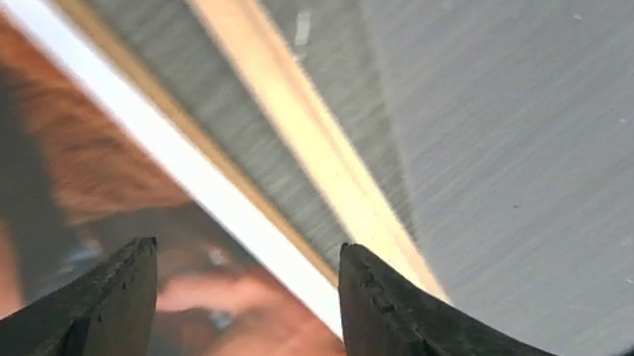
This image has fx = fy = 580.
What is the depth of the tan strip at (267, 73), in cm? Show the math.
Physical span ≈ 2.3 cm
Endpoints: (248, 87), (293, 56)
Apparent span = √((293 − 248)² + (87 − 56)²) = 55 px
Depth = focal length × physical span / apparent span = 580 × 2.3 / 55 = 24.3 cm
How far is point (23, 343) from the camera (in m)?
0.078
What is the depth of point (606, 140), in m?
0.256
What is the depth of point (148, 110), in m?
0.253
